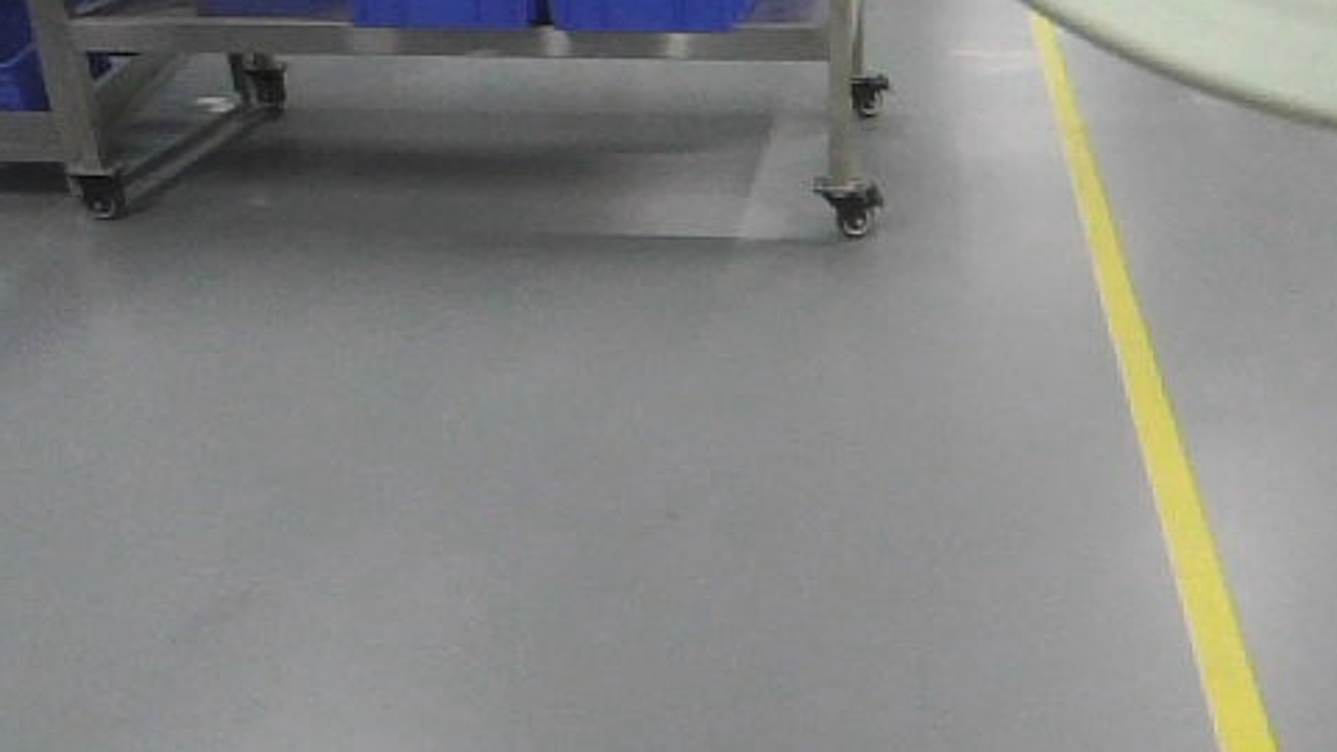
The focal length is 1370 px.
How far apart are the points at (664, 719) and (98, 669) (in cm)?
61.8
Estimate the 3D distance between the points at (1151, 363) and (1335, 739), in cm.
80.5
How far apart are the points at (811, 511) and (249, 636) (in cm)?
67.2
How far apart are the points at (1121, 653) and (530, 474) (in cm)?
77.5
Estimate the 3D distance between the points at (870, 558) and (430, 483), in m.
0.582
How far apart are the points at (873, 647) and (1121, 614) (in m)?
0.280
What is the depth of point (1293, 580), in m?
1.552
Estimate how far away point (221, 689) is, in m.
1.464
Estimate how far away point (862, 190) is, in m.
2.467
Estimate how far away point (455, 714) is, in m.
1.390
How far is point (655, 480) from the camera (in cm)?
179.3
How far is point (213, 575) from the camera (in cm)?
162.2
